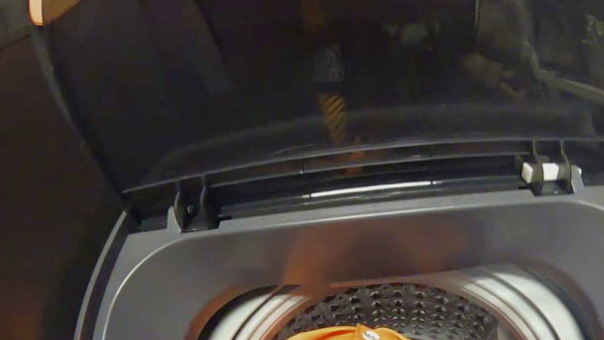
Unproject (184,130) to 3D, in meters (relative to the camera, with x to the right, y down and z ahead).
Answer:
(-0.092, -0.039, 0.245)

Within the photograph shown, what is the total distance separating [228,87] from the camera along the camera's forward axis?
0.224 m

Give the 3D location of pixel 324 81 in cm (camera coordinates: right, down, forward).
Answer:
(1.3, -7.0, 21.6)

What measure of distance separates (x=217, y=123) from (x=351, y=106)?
0.098m

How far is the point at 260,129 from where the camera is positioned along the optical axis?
240mm

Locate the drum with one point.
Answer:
(407, 311)

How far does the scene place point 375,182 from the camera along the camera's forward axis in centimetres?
23.1

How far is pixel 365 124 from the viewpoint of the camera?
22.7 cm

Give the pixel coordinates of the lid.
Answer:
(357, 38)

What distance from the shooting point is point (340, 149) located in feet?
0.772

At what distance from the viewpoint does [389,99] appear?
8.52 inches

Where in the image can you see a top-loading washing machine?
[397,267]

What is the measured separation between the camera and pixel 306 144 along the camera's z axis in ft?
0.788

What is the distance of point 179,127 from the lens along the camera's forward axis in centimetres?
24.4
